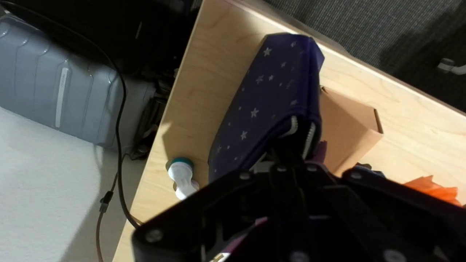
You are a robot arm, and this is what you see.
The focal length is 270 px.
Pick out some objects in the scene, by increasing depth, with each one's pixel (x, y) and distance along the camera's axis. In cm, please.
- brown cardboard box: [351, 128], 23.3 cm
- gray suitcase: [42, 81], 87.8 cm

